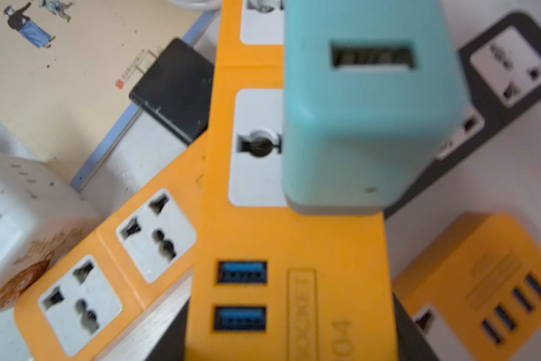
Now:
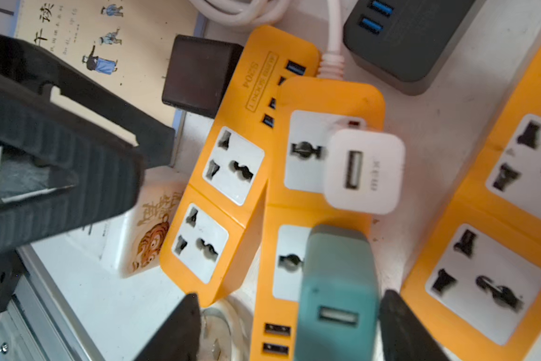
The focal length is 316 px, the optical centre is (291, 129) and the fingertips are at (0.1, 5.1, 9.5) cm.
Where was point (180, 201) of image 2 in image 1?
[76, 244]
